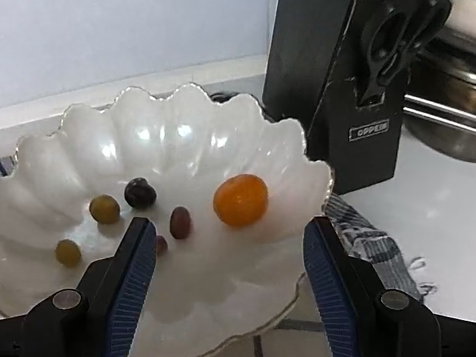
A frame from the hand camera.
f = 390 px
### Which side of the black knife block at (316, 71) is the midpoint between the orange fruit at (240, 198) and the black knife block at (316, 71), right or left? Return JSON.
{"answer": "left"}

### Trimming the image upward from its lower edge, which of the black knife block at (316, 71) or the orange fruit at (240, 198) is the last to be trimmed off? Return JSON.
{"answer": "the black knife block"}

### For someone standing across from the camera and looking straight back at it, is the orange fruit at (240, 198) to the left or right of the black knife block at (316, 71)? Return JSON.
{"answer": "right"}

